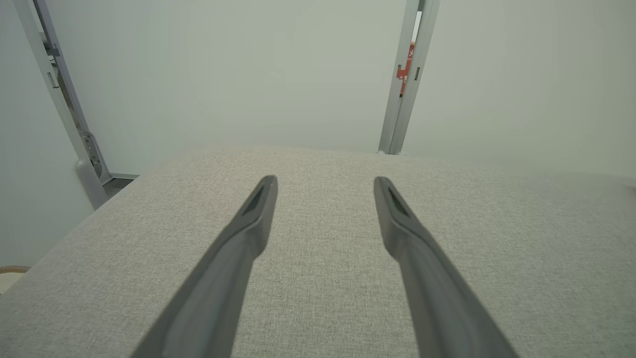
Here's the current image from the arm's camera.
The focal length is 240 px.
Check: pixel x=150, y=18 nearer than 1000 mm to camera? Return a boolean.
true
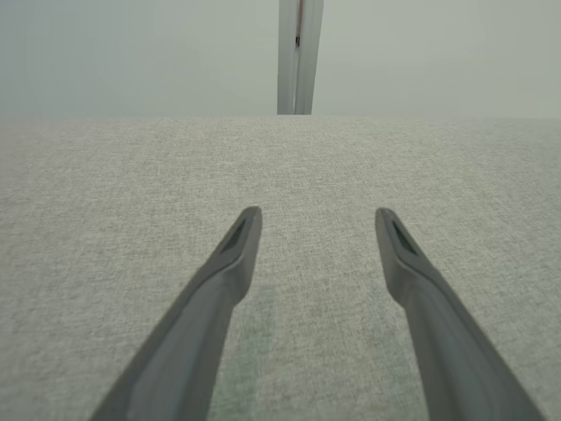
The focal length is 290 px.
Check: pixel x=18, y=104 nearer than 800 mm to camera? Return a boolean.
true
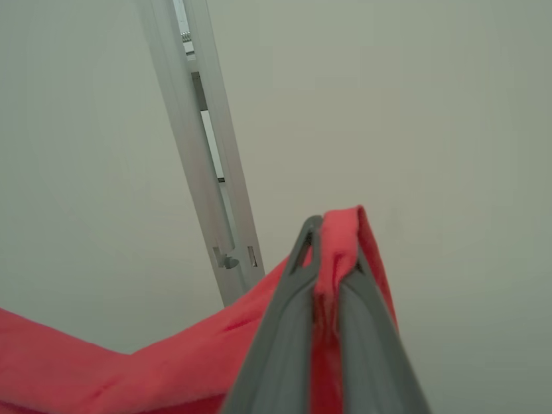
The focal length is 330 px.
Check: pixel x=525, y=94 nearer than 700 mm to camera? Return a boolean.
true
